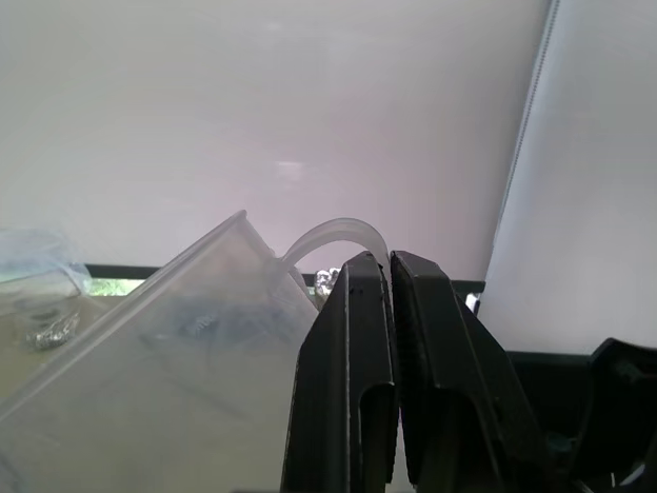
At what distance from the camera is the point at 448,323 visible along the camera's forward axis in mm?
67

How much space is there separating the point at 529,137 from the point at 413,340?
0.846 meters

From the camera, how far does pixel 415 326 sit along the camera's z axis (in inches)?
2.69

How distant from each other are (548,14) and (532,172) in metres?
0.286

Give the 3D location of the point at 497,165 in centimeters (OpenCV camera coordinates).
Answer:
(34.5, -16.5, 84.1)

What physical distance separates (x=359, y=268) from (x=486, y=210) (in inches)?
34.00

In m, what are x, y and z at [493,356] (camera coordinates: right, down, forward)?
(0.025, 0.017, 0.063)

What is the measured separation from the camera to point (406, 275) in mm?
80

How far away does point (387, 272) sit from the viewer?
10.1 cm

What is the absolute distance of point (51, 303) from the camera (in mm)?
586

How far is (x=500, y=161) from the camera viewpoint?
2.753 ft

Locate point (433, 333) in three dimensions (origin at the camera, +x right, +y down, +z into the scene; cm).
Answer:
(1.6, 1.4, 6.5)

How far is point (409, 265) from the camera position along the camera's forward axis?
0.273 feet

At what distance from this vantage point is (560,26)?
2.302 ft

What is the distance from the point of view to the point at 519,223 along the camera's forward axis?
87.0cm
